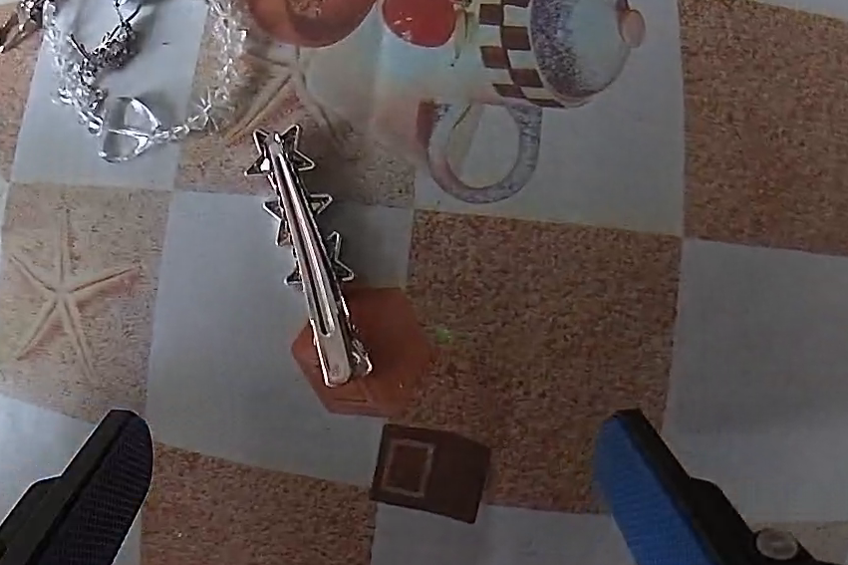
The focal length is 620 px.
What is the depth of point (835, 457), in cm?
11.1
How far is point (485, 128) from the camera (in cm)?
13.9
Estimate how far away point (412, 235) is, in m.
0.139
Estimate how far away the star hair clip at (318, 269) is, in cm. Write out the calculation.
Actual size ≈ 6.0 cm
Edges: (269, 130), (357, 376)
Size in the image = √((357 − 269)² + (376 − 130)²) = 261 px
Distance = focal length × actual size ÷ size in the image = 620 × 6.0 ÷ 261 = 14.3 cm
